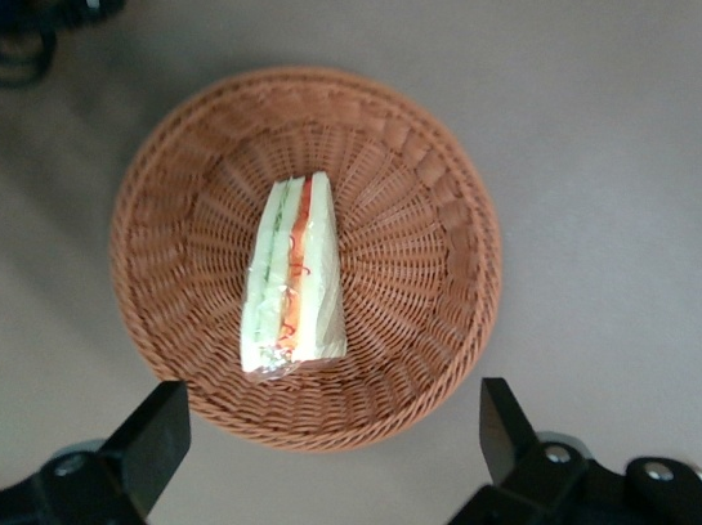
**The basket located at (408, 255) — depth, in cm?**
The camera is 41.6 cm from the basket located at (408, 255).

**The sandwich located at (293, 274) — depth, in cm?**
The camera is 33.5 cm from the sandwich located at (293, 274).

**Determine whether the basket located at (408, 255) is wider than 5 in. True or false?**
True

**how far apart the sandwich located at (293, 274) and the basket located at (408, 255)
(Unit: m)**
Estimated: 0.114 m.

